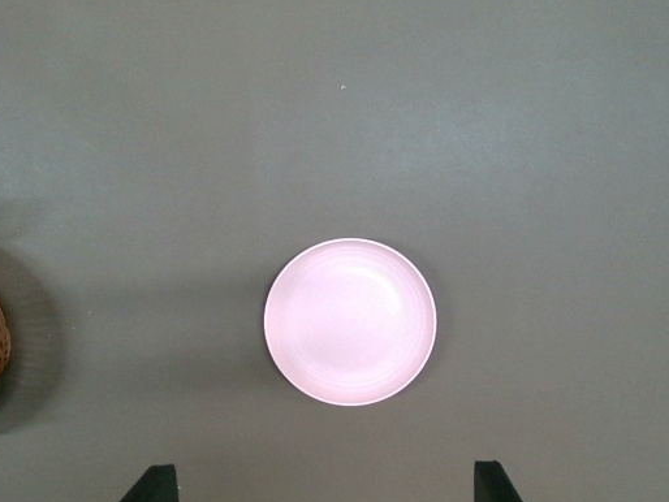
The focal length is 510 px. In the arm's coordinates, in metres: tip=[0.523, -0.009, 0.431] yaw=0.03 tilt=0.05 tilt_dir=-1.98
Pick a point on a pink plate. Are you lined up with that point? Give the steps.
Pink plate: pixel (350, 323)
Going straight down, the gripper lands at: (354, 283)
Offset right in the picture ≈ -0.004 m
Offset up in the picture ≈ -0.048 m
Picture right, in the arm's axes = (cos(yaw), sin(yaw)) = (cos(0.03), sin(0.03)) = (1.000, 0.030)
Picture up, in the arm's axes = (-sin(yaw), cos(yaw)) = (-0.030, 1.000)
Move = offset right · picture right + offset up · picture up = -0.004 · (1.000, 0.030) + (-0.048) · (-0.030, 1.000) = (-0.003, -0.048) m
New position = tip + move = (0.523, -0.009) + (-0.003, -0.048) = (0.520, -0.057) m
Length of the move = √((-0.003)² + (-0.048)²) = 0.048 m
Lined up (within 0.02 m)? 0.048 ≥ 0.02, so no
